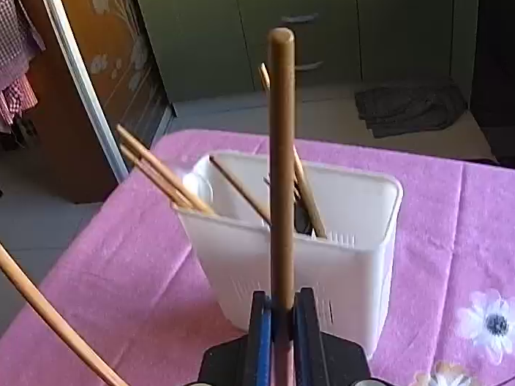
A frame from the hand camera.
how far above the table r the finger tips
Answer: 23.8 centimeters
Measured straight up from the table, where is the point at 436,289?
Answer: 0.0 centimeters
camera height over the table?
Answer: 35.2 centimeters
